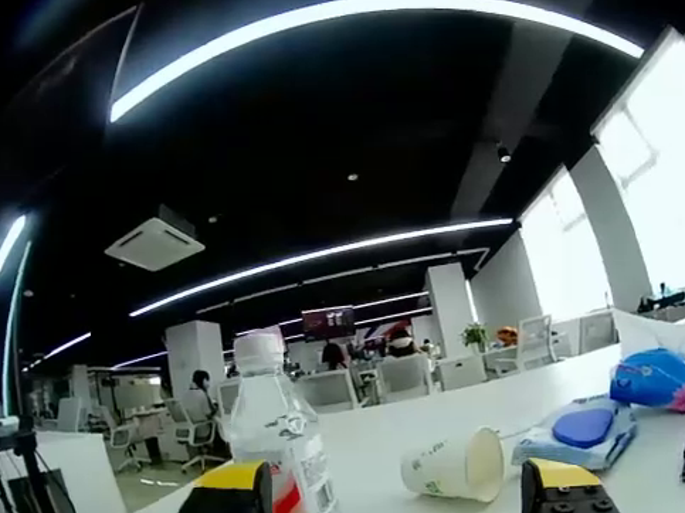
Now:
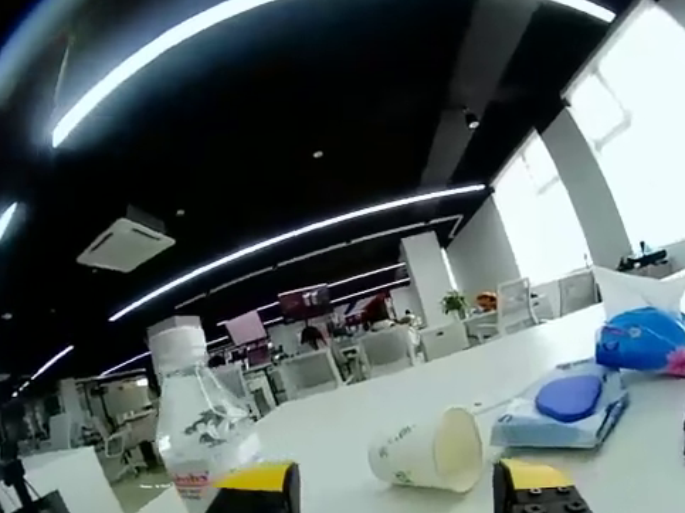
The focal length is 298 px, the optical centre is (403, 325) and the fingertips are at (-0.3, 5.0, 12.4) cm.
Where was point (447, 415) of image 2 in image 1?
[478, 434]
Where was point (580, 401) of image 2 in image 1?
[593, 431]
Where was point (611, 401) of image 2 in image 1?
[621, 432]
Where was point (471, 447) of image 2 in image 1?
[496, 464]
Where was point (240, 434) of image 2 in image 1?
[308, 433]
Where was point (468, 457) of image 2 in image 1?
[493, 472]
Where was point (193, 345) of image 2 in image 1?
[272, 350]
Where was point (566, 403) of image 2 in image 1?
[580, 432]
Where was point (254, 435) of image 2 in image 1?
[318, 436]
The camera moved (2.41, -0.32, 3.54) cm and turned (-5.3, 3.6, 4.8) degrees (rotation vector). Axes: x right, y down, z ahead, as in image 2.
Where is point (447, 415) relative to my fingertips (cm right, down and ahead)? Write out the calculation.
Same point in image 1: (478, 434)
Lens distortion: too large to triangulate
Depth ≈ 23.7 cm
Right of the camera ≈ 3.7 cm
Down from the camera ≈ 7.5 cm
From the fingertips = (right, down, depth) - fingertips = (3.7, 7.5, 23.7) - (-0.3, 5.0, 12.4) = (4.0, 2.5, 11.3) cm
Would closing now pinch that exact spot? no
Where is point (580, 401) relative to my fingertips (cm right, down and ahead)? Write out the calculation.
Same point in image 1: (593, 431)
Lens distortion: too large to triangulate
Depth ≈ 27.3 cm
Right of the camera ≈ 19.1 cm
Down from the camera ≈ 8.2 cm
From the fingertips = (right, down, depth) - fingertips = (19.1, 8.2, 27.3) - (-0.3, 5.0, 12.4) = (19.4, 3.2, 14.9) cm
Would closing now pinch that exact spot? no
